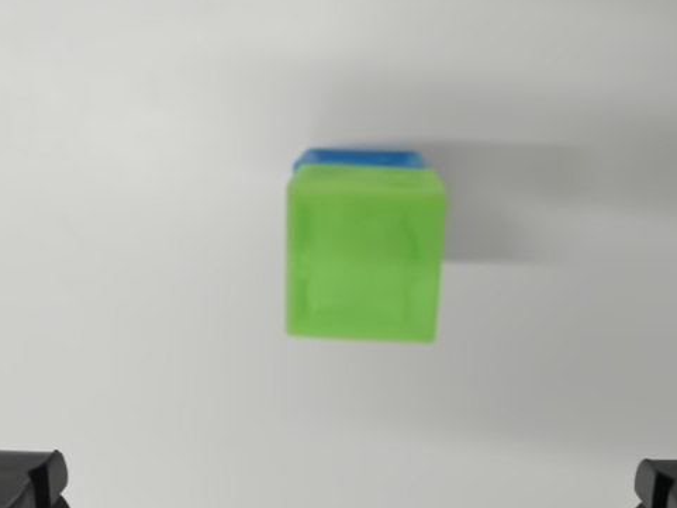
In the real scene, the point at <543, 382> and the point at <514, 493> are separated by 0.07 m, point to point.
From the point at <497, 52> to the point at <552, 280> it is 0.11 m.
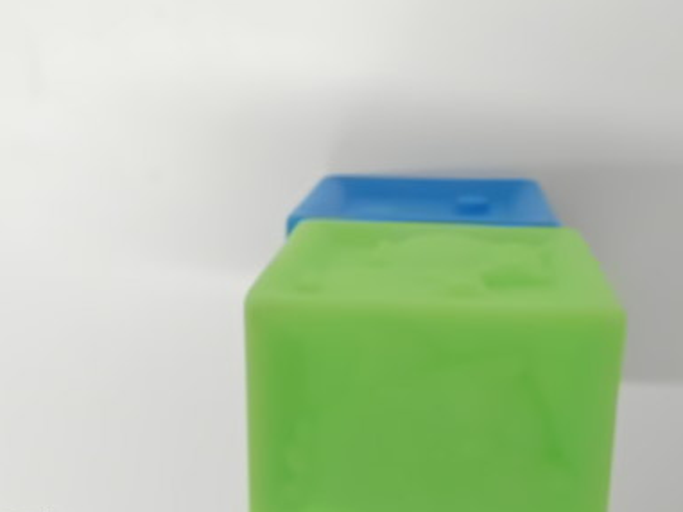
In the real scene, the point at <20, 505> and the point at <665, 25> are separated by 0.21 m, point to point.
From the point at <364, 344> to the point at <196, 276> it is 0.12 m.
